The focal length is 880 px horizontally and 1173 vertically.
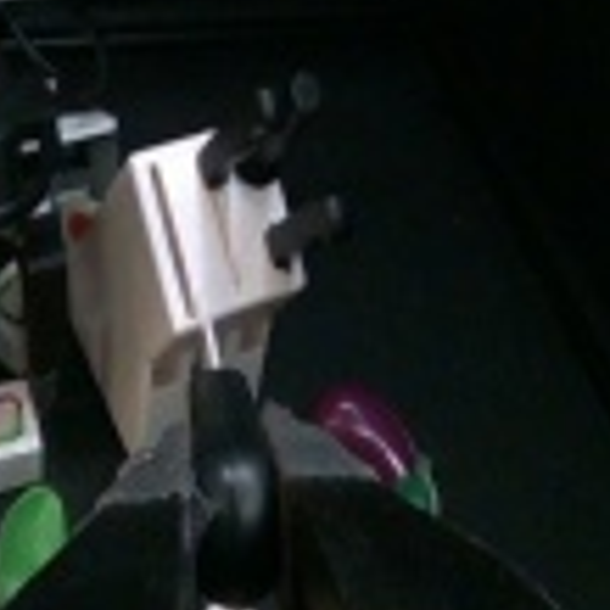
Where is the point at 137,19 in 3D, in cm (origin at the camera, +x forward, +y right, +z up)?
(65.3, -12.6, 16.0)

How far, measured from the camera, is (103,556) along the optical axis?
0.097 meters

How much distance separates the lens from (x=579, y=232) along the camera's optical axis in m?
0.605

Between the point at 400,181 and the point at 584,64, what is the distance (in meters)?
0.137

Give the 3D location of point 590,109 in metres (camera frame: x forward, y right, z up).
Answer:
(0.586, 0.178, 0.092)

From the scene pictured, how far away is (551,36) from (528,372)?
0.171 m

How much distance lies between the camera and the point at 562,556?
1.624 ft

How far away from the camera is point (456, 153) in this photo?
695 millimetres

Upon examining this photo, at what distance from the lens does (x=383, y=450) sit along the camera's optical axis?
1.562 feet

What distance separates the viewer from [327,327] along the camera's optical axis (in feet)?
1.812

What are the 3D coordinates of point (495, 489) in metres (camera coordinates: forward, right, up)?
(0.510, 0.105, -0.078)

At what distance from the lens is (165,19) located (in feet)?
2.171

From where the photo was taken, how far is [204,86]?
65.4cm

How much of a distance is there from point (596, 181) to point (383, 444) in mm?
212

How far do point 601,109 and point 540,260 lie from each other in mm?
85

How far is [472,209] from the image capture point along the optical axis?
657 millimetres
